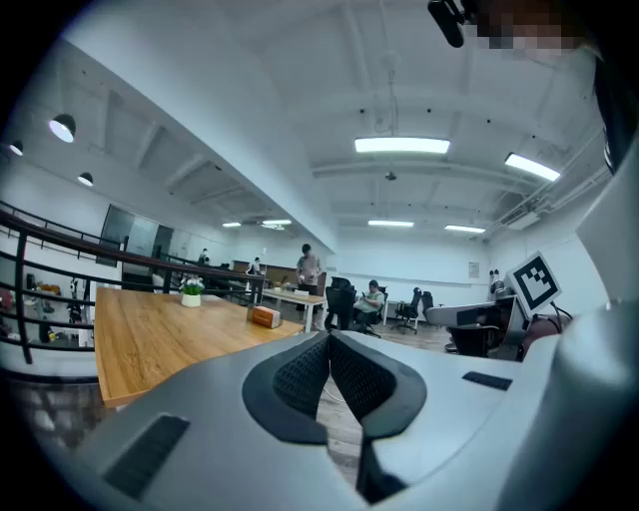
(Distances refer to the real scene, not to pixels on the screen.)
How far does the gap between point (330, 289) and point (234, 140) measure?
7.528ft

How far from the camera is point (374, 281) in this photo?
10.350 feet

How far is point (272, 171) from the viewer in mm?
2063

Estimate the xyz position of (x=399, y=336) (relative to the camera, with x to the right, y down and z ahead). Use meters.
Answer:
(1.736, 1.873, 3.057)

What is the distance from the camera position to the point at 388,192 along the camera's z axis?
343.3cm

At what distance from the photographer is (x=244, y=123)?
1393 mm

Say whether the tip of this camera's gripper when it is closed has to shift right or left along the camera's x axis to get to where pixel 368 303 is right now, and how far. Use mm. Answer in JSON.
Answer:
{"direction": "right", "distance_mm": 871}

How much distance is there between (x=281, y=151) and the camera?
215.6 centimetres

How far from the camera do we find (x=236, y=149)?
4.614 feet

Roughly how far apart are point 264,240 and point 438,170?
21.039 feet

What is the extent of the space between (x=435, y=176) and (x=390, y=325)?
3917 mm

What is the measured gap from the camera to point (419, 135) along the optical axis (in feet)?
6.113

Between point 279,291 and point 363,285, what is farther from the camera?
point 363,285

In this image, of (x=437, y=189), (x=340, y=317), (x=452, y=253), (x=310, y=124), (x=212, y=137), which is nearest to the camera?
(x=212, y=137)

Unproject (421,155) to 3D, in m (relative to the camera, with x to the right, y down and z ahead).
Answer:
(1.876, -1.949, 2.318)

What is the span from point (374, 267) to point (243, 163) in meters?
4.728

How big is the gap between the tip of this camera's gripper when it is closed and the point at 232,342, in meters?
0.663

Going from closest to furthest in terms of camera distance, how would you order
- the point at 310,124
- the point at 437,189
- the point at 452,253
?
1. the point at 310,124
2. the point at 437,189
3. the point at 452,253

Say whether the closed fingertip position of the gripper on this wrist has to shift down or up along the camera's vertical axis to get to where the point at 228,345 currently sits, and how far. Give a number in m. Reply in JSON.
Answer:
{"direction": "down", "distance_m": 0.312}

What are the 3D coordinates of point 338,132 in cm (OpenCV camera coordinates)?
(26.0, -223.6, 229.0)

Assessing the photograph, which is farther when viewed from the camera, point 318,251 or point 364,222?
point 318,251

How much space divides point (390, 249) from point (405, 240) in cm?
63.4

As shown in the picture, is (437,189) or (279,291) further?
(437,189)

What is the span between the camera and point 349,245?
5.500 m

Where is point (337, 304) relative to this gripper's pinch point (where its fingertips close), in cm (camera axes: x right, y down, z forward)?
(17.4, 61.2, 188.6)

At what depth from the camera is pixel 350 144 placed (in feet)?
8.237

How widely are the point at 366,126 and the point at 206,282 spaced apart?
4499 mm
